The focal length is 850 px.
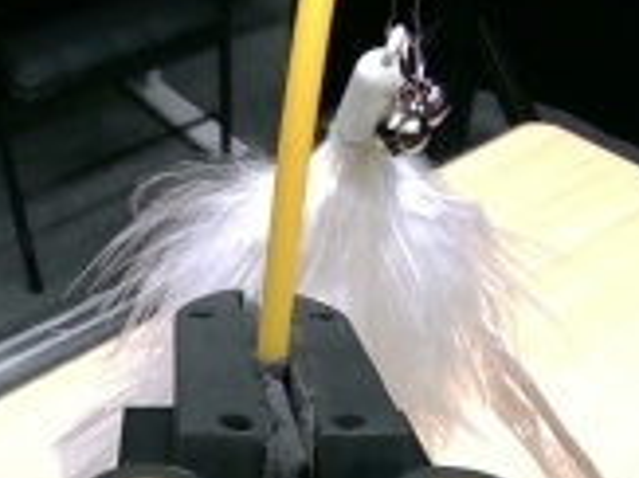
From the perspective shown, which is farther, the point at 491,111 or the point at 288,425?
the point at 491,111

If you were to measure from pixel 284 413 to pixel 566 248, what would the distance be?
56.5cm

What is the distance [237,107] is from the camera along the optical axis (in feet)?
6.425

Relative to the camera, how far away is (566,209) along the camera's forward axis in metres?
0.665

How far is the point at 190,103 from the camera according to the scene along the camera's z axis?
6.373 ft

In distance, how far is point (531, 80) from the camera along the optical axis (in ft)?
5.147

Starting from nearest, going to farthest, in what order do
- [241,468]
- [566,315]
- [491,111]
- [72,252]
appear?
1. [241,468]
2. [566,315]
3. [72,252]
4. [491,111]

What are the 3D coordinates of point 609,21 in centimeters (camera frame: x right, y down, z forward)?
(41.6, -31.5, 137.0)

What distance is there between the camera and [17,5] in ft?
4.274

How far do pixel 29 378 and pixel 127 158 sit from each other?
61.6 cm

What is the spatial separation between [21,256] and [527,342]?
123.8cm

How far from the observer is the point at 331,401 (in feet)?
0.286

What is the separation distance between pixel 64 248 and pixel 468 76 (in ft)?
2.667

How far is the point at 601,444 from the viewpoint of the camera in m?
0.499

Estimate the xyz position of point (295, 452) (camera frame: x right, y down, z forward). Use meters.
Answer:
(-0.003, 0.022, 0.086)

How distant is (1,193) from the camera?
1.727 m

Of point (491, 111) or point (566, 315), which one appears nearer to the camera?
point (566, 315)

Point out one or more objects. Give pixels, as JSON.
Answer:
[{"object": "small bell", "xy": [409, 111]}]
